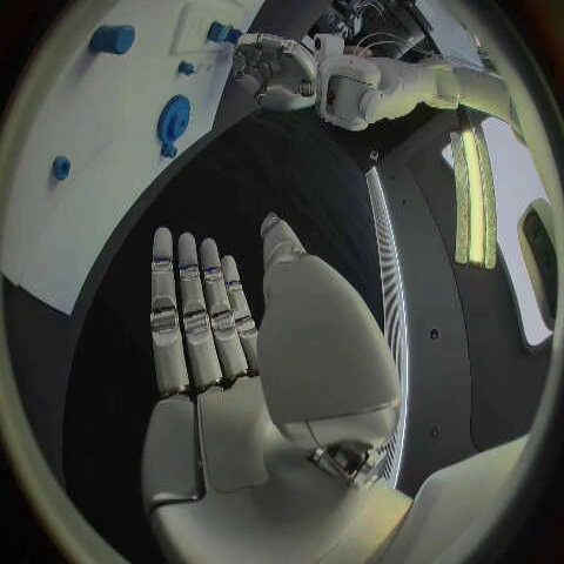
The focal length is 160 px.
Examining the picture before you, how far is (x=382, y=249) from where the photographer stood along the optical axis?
1382mm

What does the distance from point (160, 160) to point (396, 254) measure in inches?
70.00

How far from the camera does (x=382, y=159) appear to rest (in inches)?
74.17

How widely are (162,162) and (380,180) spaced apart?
252.5 centimetres

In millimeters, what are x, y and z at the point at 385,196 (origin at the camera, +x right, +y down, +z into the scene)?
(1388, -870, 1637)

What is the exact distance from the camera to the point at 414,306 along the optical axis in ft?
3.35

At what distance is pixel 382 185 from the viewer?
1.75 m

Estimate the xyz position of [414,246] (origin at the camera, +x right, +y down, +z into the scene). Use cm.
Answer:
(130.1, -27.0, 115.9)

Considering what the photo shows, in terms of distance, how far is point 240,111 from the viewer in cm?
37.8

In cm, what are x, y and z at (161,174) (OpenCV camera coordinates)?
(-21.2, -15.7, 21.7)

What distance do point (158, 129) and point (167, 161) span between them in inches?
2.86

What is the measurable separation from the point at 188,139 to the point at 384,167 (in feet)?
8.56

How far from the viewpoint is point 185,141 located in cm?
22.3

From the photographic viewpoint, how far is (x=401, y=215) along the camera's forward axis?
137.2 cm

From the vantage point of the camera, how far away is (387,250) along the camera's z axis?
1363 mm

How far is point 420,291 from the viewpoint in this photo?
1006 mm

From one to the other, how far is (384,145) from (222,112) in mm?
2700

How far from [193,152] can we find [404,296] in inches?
62.53
